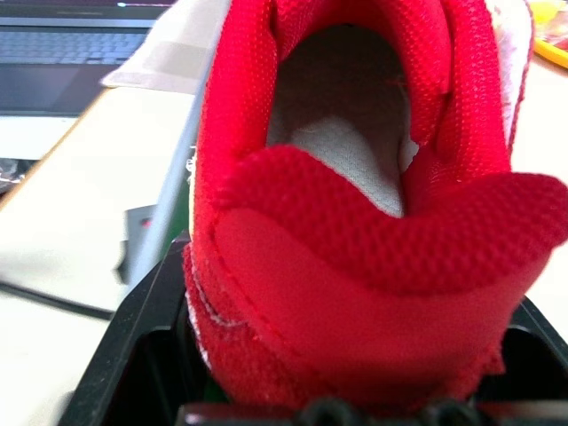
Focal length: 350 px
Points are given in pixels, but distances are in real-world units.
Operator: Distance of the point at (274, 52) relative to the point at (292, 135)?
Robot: About 0.027m apart.
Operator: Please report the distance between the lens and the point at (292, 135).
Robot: About 0.086m.
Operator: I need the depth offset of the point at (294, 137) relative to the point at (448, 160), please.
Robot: Just about 0.025m.
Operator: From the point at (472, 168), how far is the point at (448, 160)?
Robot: Approximately 0.005m.
